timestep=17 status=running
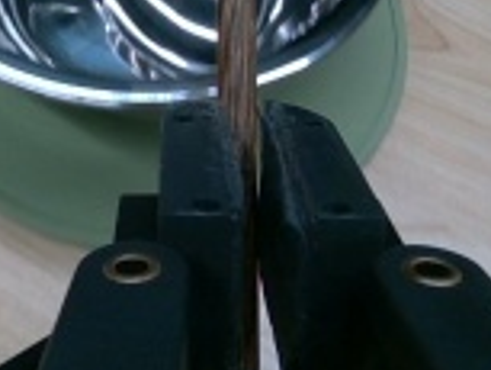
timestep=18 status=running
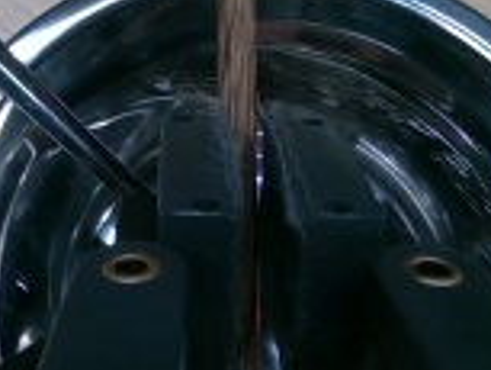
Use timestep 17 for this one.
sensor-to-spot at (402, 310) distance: 69 millimetres
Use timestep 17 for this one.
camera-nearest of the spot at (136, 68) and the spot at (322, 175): the spot at (322, 175)
